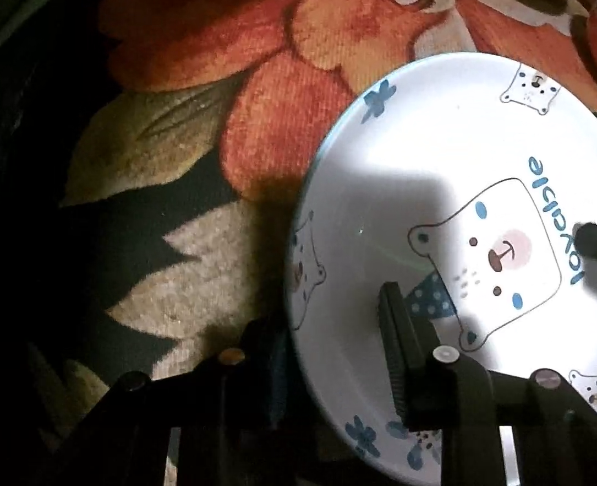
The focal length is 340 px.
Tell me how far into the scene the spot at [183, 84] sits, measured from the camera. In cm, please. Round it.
15 centimetres

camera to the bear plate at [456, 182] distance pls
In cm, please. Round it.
14 centimetres

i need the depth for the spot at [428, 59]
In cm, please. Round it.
11 centimetres

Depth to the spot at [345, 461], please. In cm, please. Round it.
13 centimetres

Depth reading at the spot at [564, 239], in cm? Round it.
14 centimetres

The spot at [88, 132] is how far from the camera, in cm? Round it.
14 centimetres

